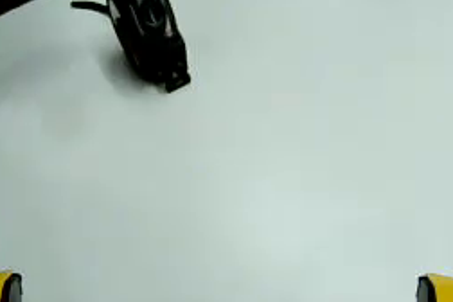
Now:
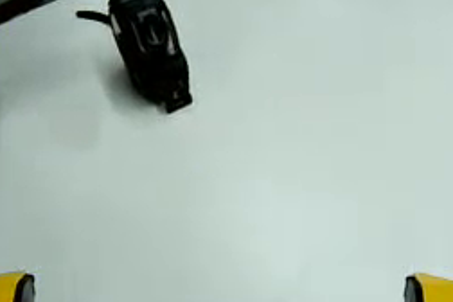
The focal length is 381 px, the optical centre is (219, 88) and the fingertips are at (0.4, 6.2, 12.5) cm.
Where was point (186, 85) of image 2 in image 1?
[185, 65]
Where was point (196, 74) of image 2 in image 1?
[194, 56]
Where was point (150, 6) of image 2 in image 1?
out of view
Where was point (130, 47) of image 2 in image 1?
[128, 30]
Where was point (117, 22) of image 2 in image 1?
[116, 7]
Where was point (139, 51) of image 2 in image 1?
[138, 33]
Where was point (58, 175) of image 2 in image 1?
[57, 164]
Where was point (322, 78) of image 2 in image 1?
[317, 56]
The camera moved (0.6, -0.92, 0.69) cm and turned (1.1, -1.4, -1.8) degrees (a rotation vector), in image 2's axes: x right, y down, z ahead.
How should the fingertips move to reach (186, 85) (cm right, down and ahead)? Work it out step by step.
Match in image 1: (185, 65)
Lens distortion: too large to triangulate
Estimated depth ≈ 31.1 cm
Right of the camera = (x − centre x) × depth ÷ focal length = (186 − 219) × 31.1 ÷ 381 = -2.7 cm
Down from the camera = (y − centre y) × depth ÷ focal length = (85 − 88) × 31.1 ÷ 381 = -0.2 cm
Offset = (right, down, depth) − fingertips = (-2.7, -0.2, 31.1) − (0.4, 6.2, 12.5) = (-3.1, -6.4, 18.6) cm
Between the fingers? no
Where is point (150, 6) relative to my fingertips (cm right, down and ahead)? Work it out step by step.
Match in image 1: out of view, so can't triangulate
Estimated depth ≈ 31.2 cm
Right of the camera ≈ -5.9 cm
Down from the camera ≈ -7.0 cm
Offset = (right, down, depth) − fingertips = (-5.9, -7.0, 31.2) − (0.4, 6.2, 12.5) = (-6.3, -13.2, 18.7) cm
Between the fingers? no
